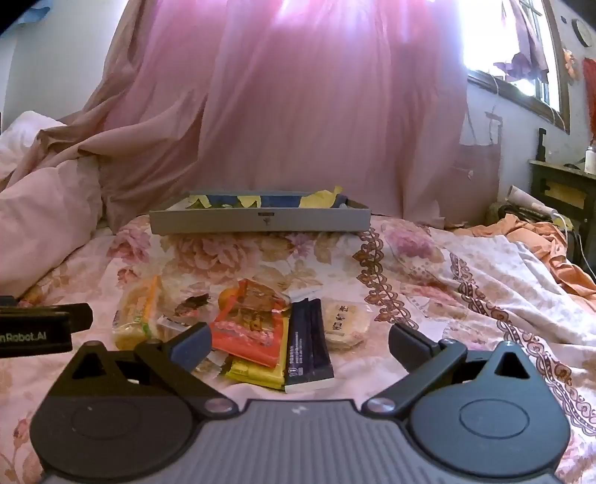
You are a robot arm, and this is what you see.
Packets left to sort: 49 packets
The pink curtain located at 317,123 further away than the dark navy packet located at 307,344? -> yes
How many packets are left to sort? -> There are 49 packets left to sort.
depth check: the spot located at 344,322 vs the spot at pixel 295,146, which is farther
Use a full sentence. -> In this photo, of the spot located at 344,322 and the spot at pixel 295,146, the more distant one is the spot at pixel 295,146.
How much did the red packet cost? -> Can't tell its price from a photo.
For the log: distance between the pink curtain located at 317,123 and the bedspread located at 428,282 (metres)? Use a full sentence. -> The distance of the pink curtain located at 317,123 from the bedspread located at 428,282 is about 0.460 m.
What is the direct line distance between the yellow wrapper located at 253,374 and the spot at pixel 295,146 (metres)? Use a full sentence. -> In the real scene, the yellow wrapper located at 253,374 and the spot at pixel 295,146 are separated by 0.563 m, point to point.
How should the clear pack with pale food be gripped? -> Gently, so the contents don't get crushed.
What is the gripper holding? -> The gripper isn't holding anything.
